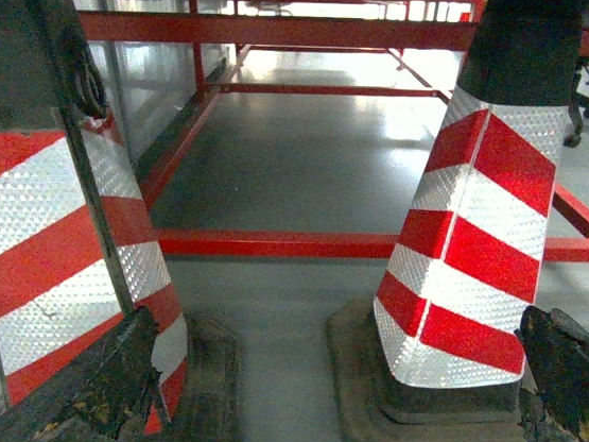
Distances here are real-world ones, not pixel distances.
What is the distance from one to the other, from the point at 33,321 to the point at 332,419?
0.461 m

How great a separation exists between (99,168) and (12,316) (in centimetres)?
17.8

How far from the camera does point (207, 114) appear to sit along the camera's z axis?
1.759 meters

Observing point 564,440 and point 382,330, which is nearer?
point 564,440

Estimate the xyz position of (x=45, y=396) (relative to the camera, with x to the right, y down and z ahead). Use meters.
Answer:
(-0.041, 0.029, 0.070)

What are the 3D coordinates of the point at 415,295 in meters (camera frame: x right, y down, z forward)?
(0.169, 0.105, 0.596)

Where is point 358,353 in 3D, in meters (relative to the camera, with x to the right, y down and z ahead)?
(0.115, 0.240, 0.769)

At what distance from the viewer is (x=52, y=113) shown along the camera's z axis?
363mm

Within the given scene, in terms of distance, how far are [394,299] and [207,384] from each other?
0.323 meters

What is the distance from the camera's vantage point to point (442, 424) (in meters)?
0.642

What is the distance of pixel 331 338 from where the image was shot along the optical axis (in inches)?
31.88

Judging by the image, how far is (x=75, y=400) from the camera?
0.229 ft

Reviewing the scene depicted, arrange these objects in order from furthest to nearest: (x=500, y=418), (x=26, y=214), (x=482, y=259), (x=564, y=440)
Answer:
(x=500, y=418) → (x=482, y=259) → (x=26, y=214) → (x=564, y=440)

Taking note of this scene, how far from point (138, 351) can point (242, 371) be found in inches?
28.28

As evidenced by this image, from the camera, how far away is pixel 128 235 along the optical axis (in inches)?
19.92

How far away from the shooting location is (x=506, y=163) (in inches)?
19.56

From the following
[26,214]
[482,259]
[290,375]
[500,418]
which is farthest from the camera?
[290,375]

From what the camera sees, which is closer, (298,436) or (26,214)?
(26,214)

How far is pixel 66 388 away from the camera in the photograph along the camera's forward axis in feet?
0.238

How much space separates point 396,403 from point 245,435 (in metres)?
0.238

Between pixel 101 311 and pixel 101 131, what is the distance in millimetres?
190

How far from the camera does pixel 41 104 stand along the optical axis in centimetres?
35.8

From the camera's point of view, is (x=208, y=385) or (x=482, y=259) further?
(x=208, y=385)
